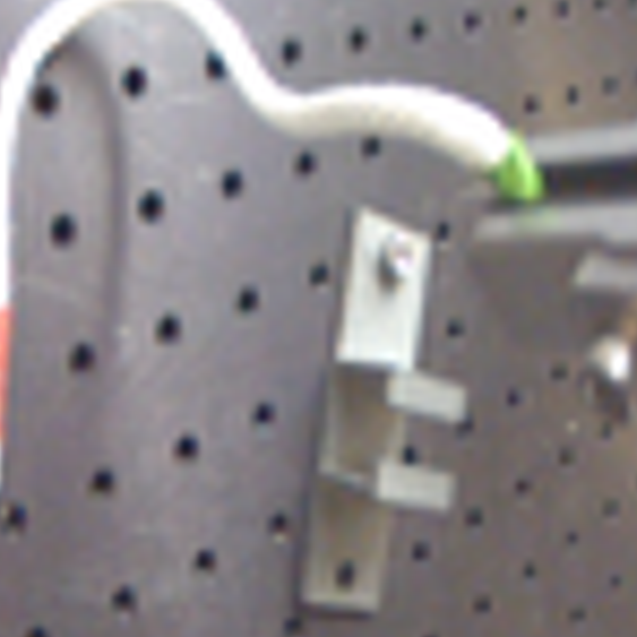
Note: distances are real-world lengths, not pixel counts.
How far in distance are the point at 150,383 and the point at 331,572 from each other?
72mm

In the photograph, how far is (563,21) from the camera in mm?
327

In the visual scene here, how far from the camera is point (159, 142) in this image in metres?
0.234

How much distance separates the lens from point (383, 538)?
0.910 ft

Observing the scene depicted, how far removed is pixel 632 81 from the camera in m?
0.355

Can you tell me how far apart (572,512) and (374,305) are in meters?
0.120

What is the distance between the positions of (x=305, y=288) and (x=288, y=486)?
0.142 ft

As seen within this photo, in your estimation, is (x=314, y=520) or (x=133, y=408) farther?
(x=314, y=520)

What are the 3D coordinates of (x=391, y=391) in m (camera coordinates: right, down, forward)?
(0.020, 0.015, 0.244)

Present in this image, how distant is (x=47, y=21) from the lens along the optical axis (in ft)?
0.676

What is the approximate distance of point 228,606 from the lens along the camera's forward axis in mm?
250

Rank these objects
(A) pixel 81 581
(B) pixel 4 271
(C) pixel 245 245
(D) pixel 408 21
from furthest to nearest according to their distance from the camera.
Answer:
(D) pixel 408 21 → (C) pixel 245 245 → (A) pixel 81 581 → (B) pixel 4 271

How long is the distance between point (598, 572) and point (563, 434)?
5.2 centimetres

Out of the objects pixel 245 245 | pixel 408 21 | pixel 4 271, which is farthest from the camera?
pixel 408 21

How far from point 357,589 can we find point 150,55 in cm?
13.3

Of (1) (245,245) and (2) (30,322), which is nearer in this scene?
(2) (30,322)

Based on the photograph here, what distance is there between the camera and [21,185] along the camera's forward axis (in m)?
0.212

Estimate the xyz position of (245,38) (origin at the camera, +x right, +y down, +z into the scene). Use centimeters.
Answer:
(-2.0, -5.9, 24.8)

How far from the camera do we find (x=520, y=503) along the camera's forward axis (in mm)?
320

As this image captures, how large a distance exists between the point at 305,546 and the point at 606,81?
0.193 m

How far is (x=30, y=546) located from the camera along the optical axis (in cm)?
21.6

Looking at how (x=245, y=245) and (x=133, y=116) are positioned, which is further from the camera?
(x=245, y=245)

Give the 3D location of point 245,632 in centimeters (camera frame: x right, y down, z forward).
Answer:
(-2.1, 6.8, 25.4)
